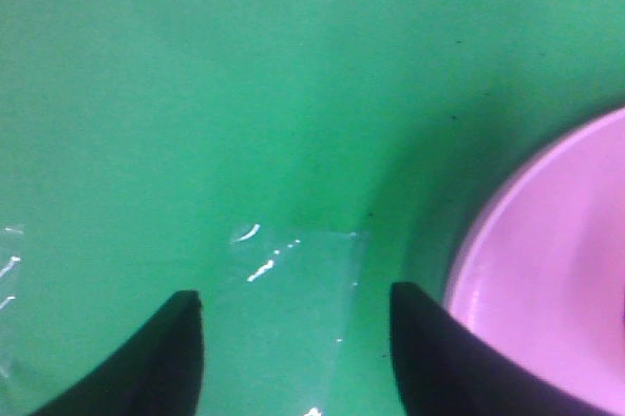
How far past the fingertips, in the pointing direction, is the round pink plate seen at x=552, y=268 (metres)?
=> 0.089 m
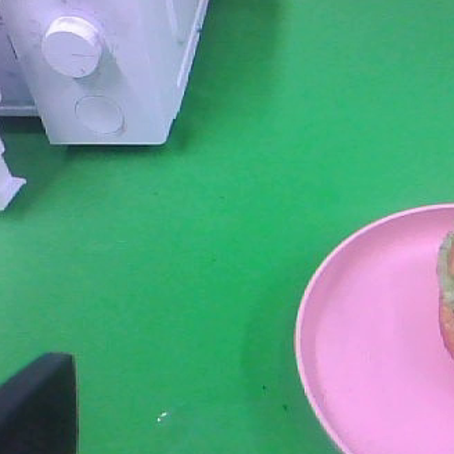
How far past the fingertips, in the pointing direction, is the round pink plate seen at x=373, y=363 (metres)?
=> 0.245 m
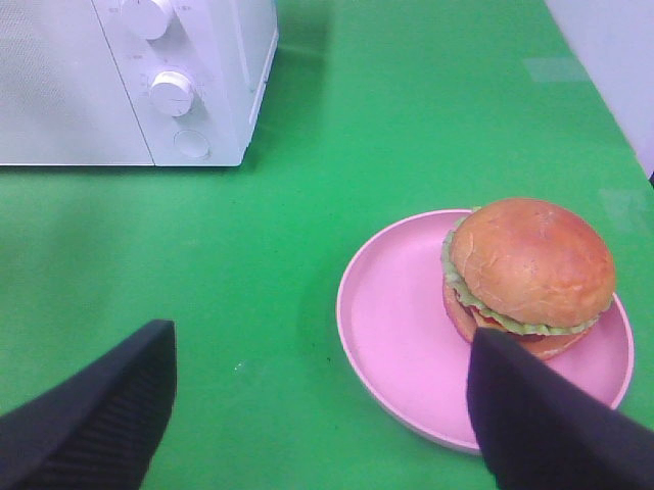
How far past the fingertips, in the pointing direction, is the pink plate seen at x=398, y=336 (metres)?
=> 0.237 m
